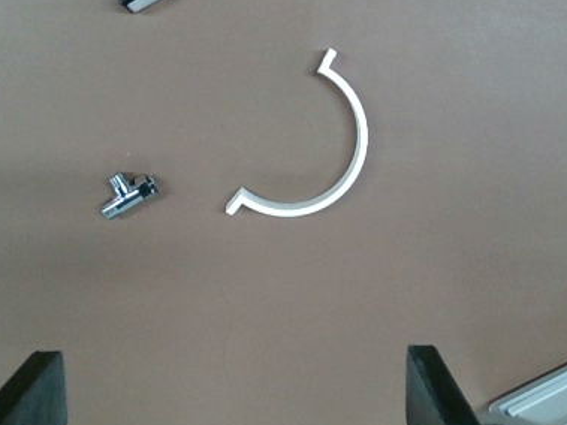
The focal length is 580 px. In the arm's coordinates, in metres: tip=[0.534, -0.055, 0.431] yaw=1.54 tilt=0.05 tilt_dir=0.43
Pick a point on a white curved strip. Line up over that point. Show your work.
White curved strip: at (249, 199)
Spot straight below the gripper: (256, 148)
Error right in the picture ≈ -0.008 m
Error up in the picture ≈ -0.050 m
Picture right, in the arm's axes = (cos(yaw), sin(yaw)) = (cos(1.54), sin(1.54)) = (0.031, 1.000)
Picture up, in the arm's axes = (-sin(yaw), cos(yaw)) = (-1.000, 0.031)
Move = error right · picture right + error up · picture up = -0.008 · (0.031, 1.000) + (-0.050) · (-1.000, 0.031) = (0.050, -0.010) m
New position = tip + move = (0.534, -0.055) + (0.050, -0.010) = (0.584, -0.065) m
Distance to move = √(0.050² + (-0.010)²) = 0.051 m
Lined up already (within 0.02 m)? 0.051 ≥ 0.02, so no
